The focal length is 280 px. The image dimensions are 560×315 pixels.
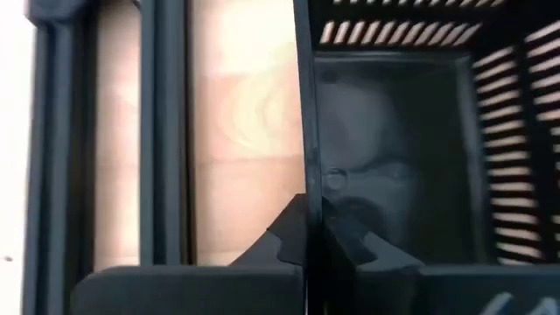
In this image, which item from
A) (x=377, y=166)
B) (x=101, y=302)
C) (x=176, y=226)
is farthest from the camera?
(x=377, y=166)

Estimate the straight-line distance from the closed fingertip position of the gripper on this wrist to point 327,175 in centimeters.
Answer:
4.2

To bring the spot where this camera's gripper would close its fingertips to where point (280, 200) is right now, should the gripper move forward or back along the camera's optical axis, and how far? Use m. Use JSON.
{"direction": "forward", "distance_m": 0.033}

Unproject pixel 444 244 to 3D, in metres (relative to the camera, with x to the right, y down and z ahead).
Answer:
(0.084, 0.044, 0.147)

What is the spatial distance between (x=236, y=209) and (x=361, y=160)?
0.07m

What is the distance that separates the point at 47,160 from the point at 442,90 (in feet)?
0.68

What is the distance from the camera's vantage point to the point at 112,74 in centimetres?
15.8

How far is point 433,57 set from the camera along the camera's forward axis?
0.522 feet

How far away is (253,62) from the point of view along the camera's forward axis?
15.0cm

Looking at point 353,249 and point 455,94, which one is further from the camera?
point 455,94

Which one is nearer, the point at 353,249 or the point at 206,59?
the point at 353,249

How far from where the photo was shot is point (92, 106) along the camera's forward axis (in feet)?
0.50

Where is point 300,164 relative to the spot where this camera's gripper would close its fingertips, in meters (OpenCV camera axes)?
(-0.001, -0.017, 0.035)

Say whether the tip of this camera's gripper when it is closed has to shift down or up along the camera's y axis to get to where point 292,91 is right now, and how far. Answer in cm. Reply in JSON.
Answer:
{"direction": "up", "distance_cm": 5.5}

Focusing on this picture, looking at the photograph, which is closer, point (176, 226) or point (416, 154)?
point (176, 226)

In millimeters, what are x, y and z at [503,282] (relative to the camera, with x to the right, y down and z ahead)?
(27, 15, 34)

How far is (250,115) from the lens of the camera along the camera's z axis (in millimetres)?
147

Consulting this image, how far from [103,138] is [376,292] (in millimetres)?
159

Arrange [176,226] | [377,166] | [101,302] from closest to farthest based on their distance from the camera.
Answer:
[101,302]
[176,226]
[377,166]

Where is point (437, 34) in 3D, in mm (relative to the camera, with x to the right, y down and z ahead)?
(82, -67, 149)

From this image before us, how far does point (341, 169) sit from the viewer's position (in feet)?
0.49

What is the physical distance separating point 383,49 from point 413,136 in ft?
0.17

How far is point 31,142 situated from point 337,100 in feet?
0.49

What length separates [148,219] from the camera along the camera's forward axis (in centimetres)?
12.6

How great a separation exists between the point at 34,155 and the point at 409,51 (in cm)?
19.7

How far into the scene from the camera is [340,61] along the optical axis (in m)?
0.16

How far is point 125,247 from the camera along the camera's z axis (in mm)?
146
